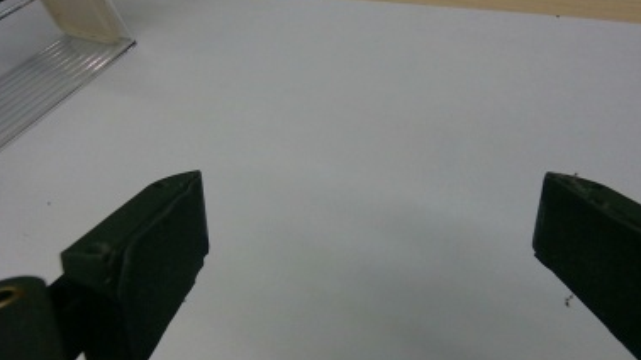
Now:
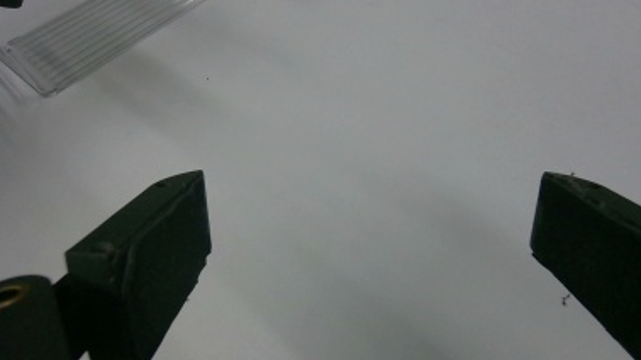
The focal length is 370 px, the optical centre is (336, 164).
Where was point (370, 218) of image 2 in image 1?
[230, 326]
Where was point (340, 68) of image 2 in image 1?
[192, 161]
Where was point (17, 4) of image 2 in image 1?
moved
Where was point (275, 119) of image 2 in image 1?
hidden
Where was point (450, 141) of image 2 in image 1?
[307, 216]
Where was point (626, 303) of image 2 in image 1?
on the gripper
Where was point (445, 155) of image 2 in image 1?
[303, 233]
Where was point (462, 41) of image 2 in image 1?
[311, 107]
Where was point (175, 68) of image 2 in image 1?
[11, 198]
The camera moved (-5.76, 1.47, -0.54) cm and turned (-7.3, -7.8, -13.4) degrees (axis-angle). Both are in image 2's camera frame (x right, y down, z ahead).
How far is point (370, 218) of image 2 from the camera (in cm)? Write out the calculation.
In image 1: (230, 326)
Lens distortion: small
Without the rotation = (230, 326) rotated by (7.3, 7.8, 13.4) degrees = (259, 248)
Parallax in x = 259 − 370 = -111 px
Pixels from centre = 259 − 336 = -77 px
Depth = (focal length × move right − pixels from centre × move ahead) ÷ parallax = (370 × (-5.76) − (-77) × (-0.54)) ÷ (-111) = (-2131.2 − 41.58) ÷ (-111) = -2172.78 ÷ (-111) = 19.6 cm
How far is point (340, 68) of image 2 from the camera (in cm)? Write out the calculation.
In image 1: (192, 161)
Lens distortion: small
Without the rotation = (192, 161) rotated by (7.3, 7.8, 13.4) degrees = (255, 88)
Parallax in x = 255 − 340 = -85 px
Pixels from centre = 255 − 336 = -81 px
Depth = (focal length × move right − pixels from centre × move ahead) ÷ parallax = (370 × (-5.76) − (-81) × (-0.54)) ÷ (-85) = (-2131.2 − 43.74) ÷ (-85) = -2174.94 ÷ (-85) = 25.6 cm
